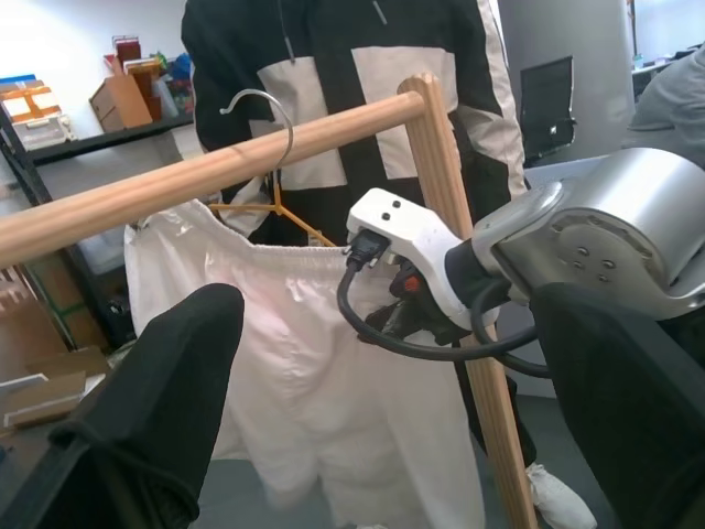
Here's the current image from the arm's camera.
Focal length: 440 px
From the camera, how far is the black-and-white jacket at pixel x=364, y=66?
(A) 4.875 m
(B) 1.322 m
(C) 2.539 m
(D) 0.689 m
(D) 0.689 m
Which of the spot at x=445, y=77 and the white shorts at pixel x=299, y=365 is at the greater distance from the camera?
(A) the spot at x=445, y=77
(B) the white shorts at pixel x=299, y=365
(A) the spot at x=445, y=77
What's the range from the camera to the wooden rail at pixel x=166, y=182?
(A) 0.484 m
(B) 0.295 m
(B) 0.295 m
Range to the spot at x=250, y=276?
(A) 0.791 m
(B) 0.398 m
(B) 0.398 m
